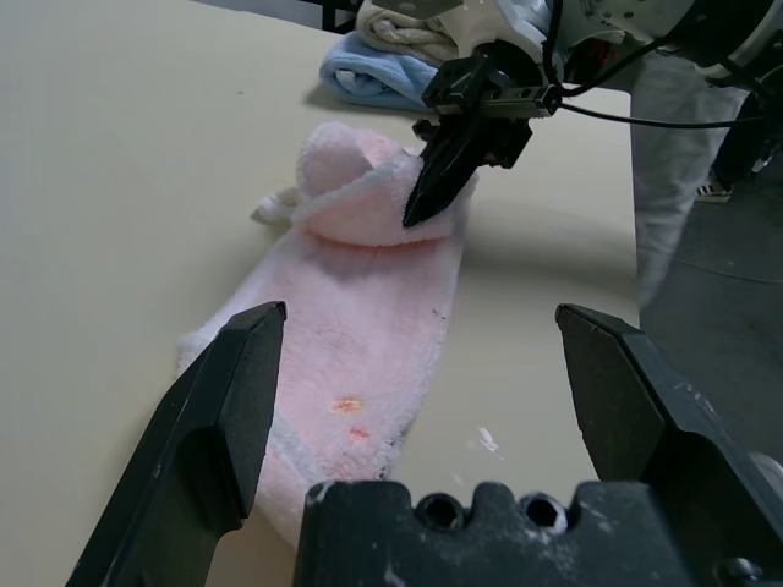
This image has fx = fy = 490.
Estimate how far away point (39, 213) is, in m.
0.330
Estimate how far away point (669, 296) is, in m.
1.525
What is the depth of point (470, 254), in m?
0.334
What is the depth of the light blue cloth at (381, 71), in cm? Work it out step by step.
Physical size: about 5.5 cm
Edge pixels: (368, 104), (389, 53)
Apparent size = sqrt((389 - 368)^2 + (104 - 53)^2) = 55 px
Distance = focal length * physical size / apparent size = 490 * 5.5 / 55 = 49.0 cm
